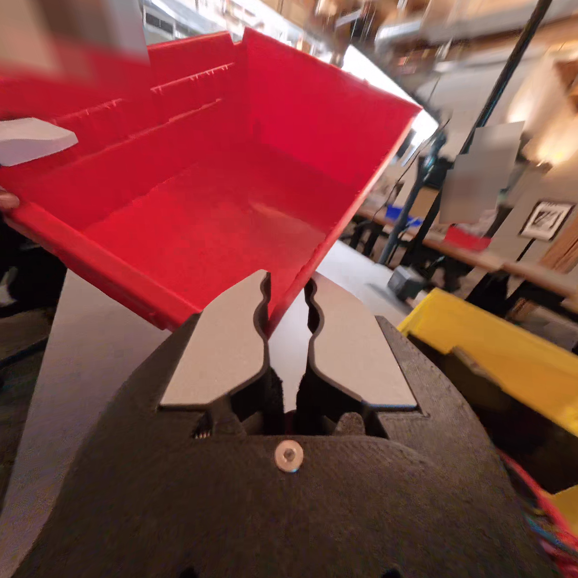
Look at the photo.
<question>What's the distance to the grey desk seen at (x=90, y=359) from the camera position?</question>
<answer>239 millimetres</answer>
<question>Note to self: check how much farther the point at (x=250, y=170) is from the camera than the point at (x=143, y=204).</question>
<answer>59 millimetres</answer>
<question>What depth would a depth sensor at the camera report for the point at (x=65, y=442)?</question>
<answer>179 millimetres</answer>
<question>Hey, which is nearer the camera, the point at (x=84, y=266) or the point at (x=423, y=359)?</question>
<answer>the point at (x=423, y=359)</answer>
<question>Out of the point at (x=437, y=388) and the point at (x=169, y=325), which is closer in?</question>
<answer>the point at (x=437, y=388)</answer>
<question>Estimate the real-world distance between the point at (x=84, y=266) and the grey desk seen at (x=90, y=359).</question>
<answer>146 millimetres</answer>
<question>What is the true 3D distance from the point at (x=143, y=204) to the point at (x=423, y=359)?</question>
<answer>269 millimetres</answer>
